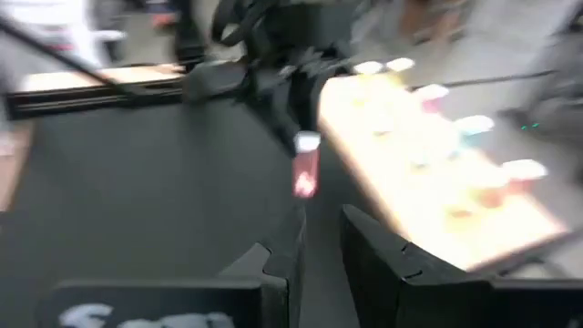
the bottle at x=306, y=140 actual length	72 mm
the bottle at x=306, y=140 depth from viewpoint	284 mm
the bottle at x=306, y=140 width estimate	25 mm
